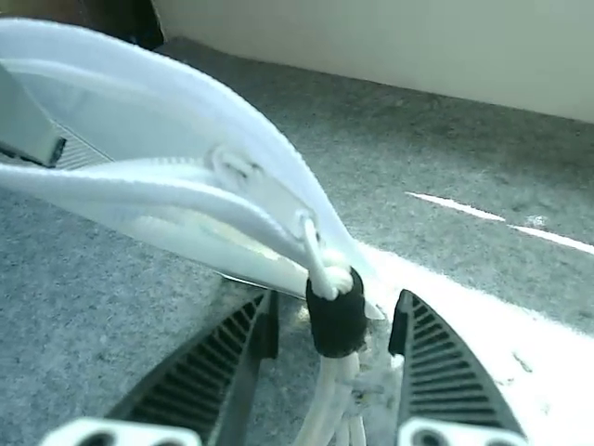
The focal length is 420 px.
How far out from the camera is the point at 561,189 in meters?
0.326

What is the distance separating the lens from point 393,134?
0.412 metres

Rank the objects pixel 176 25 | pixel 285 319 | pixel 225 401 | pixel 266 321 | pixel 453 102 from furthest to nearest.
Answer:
pixel 176 25 → pixel 453 102 → pixel 285 319 → pixel 266 321 → pixel 225 401

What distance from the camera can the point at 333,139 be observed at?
16.48 inches

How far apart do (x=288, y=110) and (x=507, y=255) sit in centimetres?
28.8

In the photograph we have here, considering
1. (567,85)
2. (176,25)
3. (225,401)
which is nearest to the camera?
(225,401)

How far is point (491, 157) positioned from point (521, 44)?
109mm

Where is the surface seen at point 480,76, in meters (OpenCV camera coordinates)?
(0.172, -0.146, 0.419)

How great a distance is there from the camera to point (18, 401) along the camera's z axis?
10.03 inches

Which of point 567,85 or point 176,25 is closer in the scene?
point 567,85

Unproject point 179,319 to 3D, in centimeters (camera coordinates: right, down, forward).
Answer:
(-8.7, 6.5, 28.4)

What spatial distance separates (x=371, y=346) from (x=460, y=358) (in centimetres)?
15.9

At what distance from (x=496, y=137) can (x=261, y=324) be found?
1.130ft

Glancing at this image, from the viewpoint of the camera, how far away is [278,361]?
25.1 centimetres

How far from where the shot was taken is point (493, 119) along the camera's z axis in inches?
16.02

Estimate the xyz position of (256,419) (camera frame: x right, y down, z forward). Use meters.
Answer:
(-0.028, 0.107, 0.229)

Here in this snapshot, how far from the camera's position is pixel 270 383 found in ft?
0.797

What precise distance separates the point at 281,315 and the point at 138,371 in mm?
94

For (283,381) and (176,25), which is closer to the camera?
(283,381)

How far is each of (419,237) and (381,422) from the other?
0.474ft

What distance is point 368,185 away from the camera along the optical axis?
1.180 ft

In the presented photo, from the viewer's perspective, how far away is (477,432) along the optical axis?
74 mm

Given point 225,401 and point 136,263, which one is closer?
point 225,401
